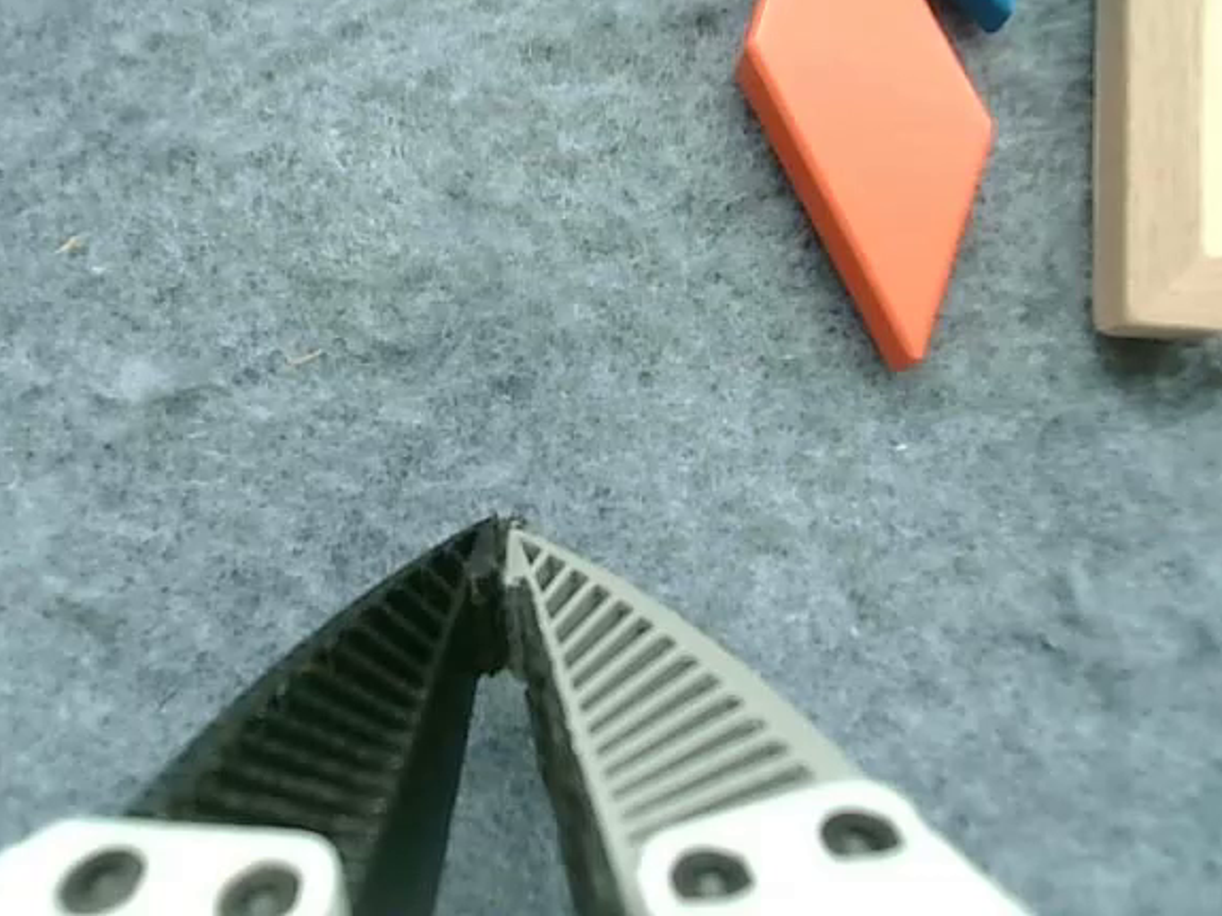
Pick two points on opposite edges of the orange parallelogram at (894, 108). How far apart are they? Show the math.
Physical size ≈ 2.6 cm
Opposite edges: (785, 166), (964, 72)
Size in pixels = sqrt((964 - 785)^2 + (166 - 72)^2) = 202 px
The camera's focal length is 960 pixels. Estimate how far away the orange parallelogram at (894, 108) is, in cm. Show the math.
Depth = focal length * physical size / size in pixels = 960 * 2.6 / 202 = 12.4 cm
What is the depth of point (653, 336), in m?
0.135
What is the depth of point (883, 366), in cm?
13.3
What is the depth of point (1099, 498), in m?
0.129
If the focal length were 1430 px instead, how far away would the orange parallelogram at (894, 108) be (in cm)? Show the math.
Depth = focal length * physical size / size in pixels = 1430 * 2.6 / 202 = 18.4 cm
